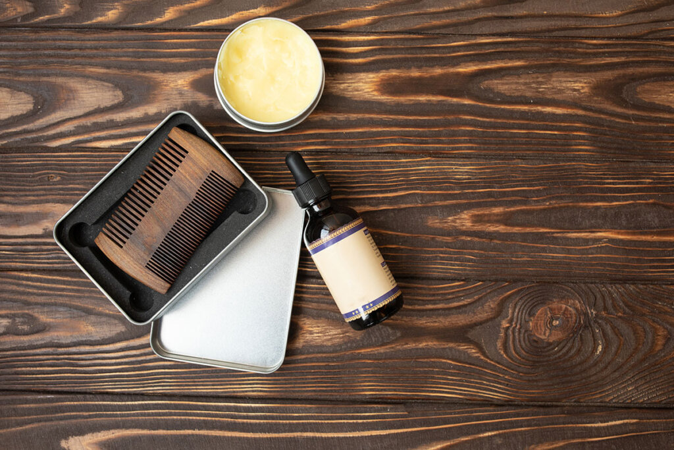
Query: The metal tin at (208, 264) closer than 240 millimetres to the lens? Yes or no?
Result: No.
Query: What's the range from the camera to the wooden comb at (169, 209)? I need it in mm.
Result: 355
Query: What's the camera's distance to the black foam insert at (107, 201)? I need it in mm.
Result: 363
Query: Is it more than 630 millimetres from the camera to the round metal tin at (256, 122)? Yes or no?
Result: No.
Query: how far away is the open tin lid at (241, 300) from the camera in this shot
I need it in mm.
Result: 380
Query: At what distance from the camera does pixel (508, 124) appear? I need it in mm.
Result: 391
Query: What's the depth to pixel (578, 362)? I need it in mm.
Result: 391
